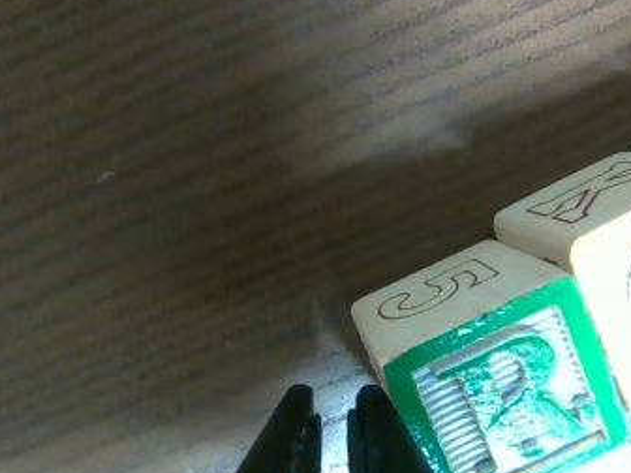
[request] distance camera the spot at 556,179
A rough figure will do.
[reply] 4 in
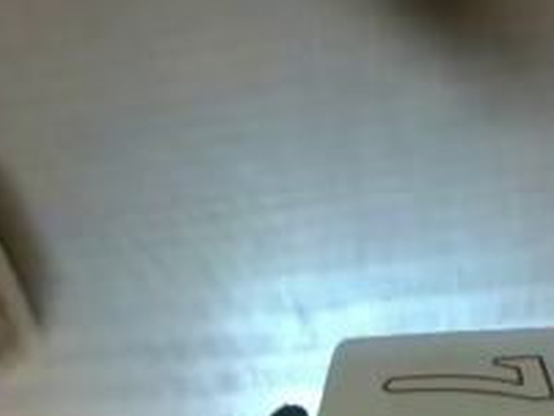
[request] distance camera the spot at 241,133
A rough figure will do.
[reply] 7 in
